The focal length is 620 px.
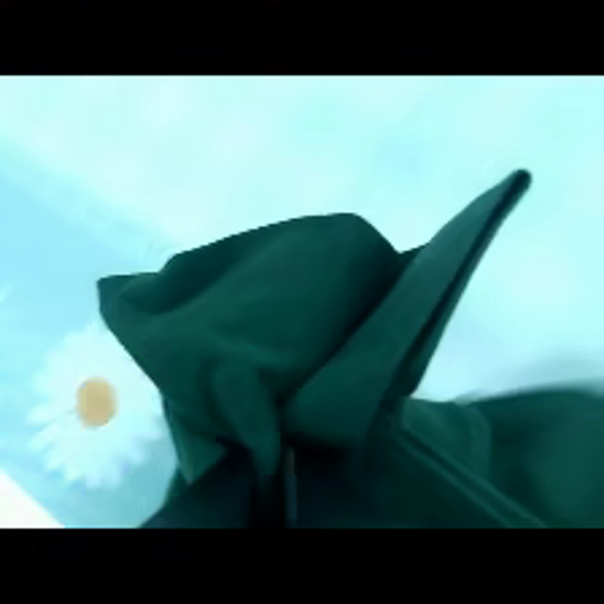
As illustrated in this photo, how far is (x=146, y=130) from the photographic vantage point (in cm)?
46.6

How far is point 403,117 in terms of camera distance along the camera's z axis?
0.40 meters

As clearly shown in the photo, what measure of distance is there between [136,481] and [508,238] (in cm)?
28.7

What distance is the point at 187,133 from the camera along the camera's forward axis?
45.3cm

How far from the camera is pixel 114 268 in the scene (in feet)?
1.50

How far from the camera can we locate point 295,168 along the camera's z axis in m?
0.42

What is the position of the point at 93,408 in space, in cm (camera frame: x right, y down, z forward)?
(-12.3, 5.3, 45.1)

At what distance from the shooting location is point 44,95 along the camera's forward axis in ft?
1.68

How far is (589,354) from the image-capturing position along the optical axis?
0.33m

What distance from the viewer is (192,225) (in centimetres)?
43.9

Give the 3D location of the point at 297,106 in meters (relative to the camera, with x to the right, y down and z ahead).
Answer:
(0.025, -0.158, 0.427)

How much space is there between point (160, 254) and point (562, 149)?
0.27 meters

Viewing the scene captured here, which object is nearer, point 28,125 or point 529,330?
point 529,330

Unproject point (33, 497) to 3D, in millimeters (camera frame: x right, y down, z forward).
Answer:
(-170, 121, 461)

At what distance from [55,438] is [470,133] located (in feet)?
1.16

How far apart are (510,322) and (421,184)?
3.98 inches

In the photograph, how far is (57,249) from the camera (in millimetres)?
472

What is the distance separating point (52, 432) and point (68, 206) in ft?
0.57

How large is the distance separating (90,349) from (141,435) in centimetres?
7.9
